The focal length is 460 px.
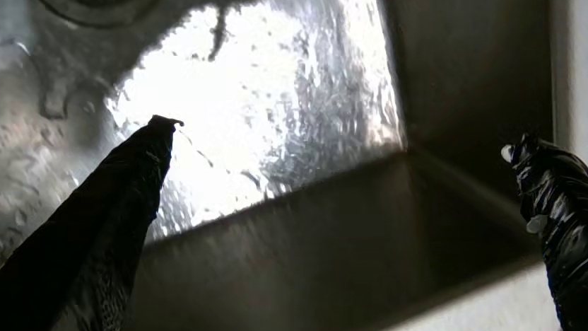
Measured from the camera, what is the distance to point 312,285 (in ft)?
1.212

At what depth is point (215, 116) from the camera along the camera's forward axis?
0.451 metres

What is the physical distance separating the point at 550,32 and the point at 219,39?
0.269m

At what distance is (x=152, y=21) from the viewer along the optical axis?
1.322ft

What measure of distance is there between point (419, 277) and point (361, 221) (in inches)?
3.60

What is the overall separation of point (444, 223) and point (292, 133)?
0.177 m

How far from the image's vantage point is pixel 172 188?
46.8cm

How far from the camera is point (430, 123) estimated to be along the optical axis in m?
0.439

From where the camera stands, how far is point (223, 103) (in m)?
0.448

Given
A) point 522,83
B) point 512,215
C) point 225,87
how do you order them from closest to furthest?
1. point 522,83
2. point 512,215
3. point 225,87

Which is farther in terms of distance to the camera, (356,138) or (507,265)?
(356,138)

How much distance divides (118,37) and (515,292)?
1.258ft

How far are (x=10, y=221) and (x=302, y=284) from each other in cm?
28.7

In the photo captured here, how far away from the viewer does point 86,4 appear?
384 millimetres

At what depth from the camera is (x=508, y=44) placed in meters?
0.308

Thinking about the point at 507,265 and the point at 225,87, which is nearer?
the point at 507,265

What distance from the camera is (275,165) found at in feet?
1.594

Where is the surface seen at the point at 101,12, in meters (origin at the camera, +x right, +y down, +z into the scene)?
(-0.162, -0.128, 0.389)

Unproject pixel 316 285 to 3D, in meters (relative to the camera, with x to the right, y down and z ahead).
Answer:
(0.018, 0.097, 0.368)

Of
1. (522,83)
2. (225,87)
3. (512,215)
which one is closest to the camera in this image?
(522,83)

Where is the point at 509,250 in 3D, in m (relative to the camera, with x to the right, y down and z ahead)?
(0.161, 0.064, 0.343)

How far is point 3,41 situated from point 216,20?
0.571ft

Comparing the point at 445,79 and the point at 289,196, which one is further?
the point at 289,196
